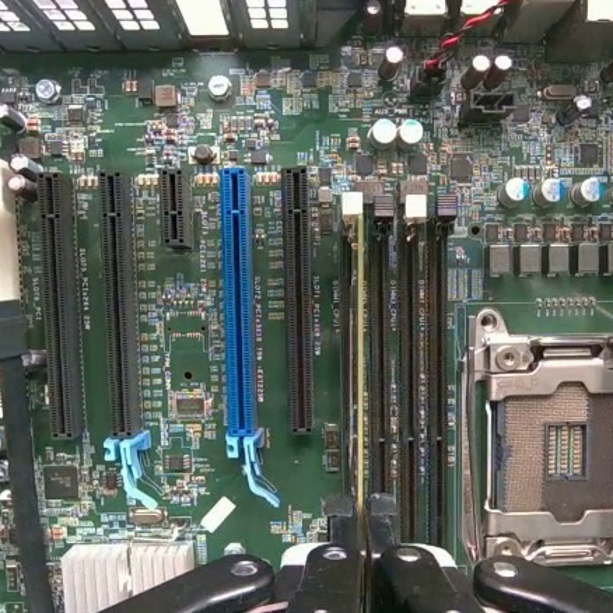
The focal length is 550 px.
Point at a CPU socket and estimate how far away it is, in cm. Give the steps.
Pixel: (567, 448)
Endpoints: (565, 336), (569, 564)
Size in the image = √((569 - 565)² + (564 - 336)²) = 228 px
Physical size ≈ 8.4 cm
Depth = focal length · physical size / size in the image = 550 · 8.4 / 228 = 20.3 cm
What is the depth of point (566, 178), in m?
0.195
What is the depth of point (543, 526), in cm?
19.9
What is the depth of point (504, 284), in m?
0.197
